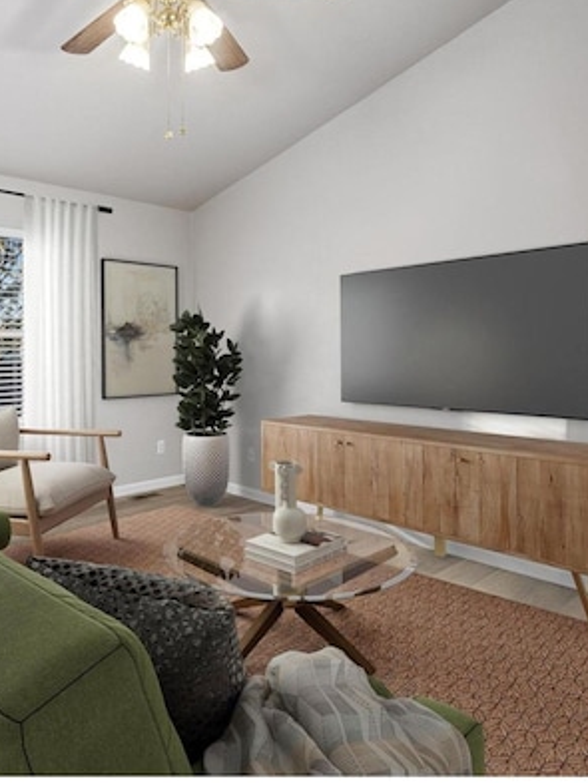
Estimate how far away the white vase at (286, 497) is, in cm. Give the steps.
Opposite edges: (289, 461), (289, 544)
Physical span: about 31.1 cm
Apparent span = 544 - 461 = 83 px
Focal length: about 630 px
Depth = focal length * physical span / apparent span = 630 * 31.1 / 83 = 236.1 cm
